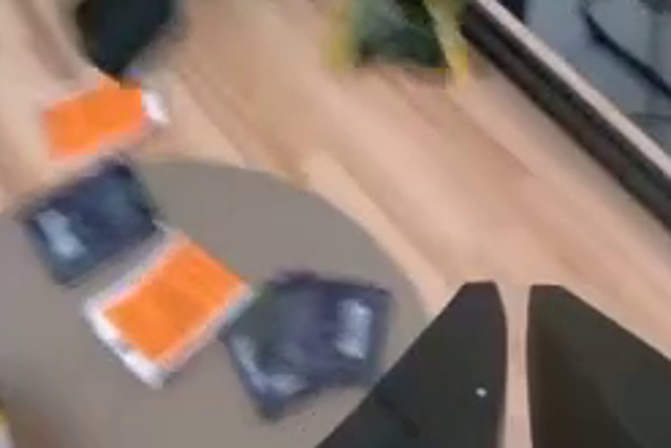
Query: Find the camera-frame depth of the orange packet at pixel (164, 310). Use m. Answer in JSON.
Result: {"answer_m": 0.53}
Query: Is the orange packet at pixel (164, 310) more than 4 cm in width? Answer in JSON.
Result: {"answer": true}
